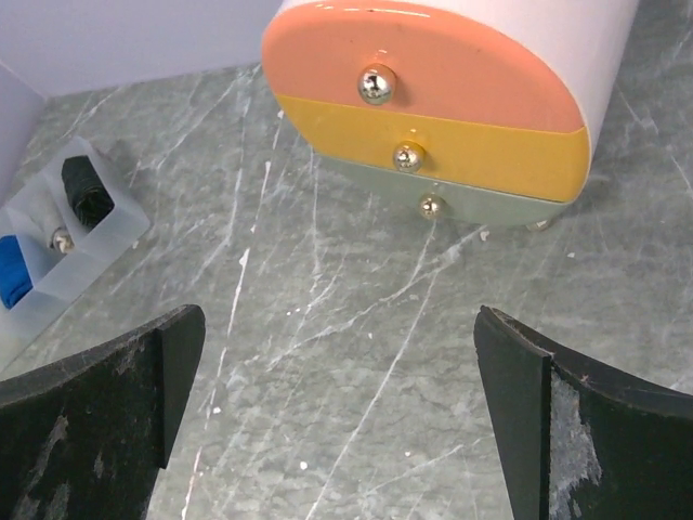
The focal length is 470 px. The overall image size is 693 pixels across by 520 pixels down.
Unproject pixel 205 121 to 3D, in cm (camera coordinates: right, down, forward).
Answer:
(-19.2, -18.8, 64.1)

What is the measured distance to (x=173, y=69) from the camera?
69.2cm

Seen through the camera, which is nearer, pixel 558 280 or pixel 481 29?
pixel 481 29

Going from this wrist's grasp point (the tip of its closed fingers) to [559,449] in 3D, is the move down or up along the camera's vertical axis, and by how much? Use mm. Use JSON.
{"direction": "down", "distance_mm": 19}

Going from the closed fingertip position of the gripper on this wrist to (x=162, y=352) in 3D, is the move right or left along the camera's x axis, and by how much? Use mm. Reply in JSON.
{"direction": "left", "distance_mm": 47}

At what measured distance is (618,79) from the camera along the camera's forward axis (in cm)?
43.5

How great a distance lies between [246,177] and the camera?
57.5cm

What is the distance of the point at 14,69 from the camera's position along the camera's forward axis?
0.782 m

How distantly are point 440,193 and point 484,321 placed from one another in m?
0.258

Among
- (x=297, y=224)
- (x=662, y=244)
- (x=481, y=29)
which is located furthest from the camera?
(x=297, y=224)

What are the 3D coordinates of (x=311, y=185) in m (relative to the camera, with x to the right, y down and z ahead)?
(-0.039, -0.084, 0.533)

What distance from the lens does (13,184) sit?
78.2cm

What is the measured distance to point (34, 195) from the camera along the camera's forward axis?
2.140ft

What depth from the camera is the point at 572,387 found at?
0.084m

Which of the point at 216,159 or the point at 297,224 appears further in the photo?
the point at 216,159

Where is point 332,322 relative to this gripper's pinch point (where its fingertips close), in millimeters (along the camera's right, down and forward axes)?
(-11, 43, 314)

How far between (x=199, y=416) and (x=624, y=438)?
0.478m

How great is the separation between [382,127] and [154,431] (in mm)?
254

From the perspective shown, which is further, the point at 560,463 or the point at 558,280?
the point at 558,280

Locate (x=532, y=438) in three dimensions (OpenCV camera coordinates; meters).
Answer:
(0.041, 0.039, 0.102)

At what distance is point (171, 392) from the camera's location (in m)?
0.134

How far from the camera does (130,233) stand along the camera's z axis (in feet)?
1.967

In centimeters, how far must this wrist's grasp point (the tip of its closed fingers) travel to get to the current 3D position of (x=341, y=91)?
20.2

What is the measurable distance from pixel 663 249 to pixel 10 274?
0.717m

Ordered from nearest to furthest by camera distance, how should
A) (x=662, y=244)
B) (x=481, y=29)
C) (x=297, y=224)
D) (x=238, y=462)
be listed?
(x=481, y=29)
(x=662, y=244)
(x=238, y=462)
(x=297, y=224)

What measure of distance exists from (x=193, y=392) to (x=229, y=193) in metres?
0.236

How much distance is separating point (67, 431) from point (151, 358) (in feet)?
0.120
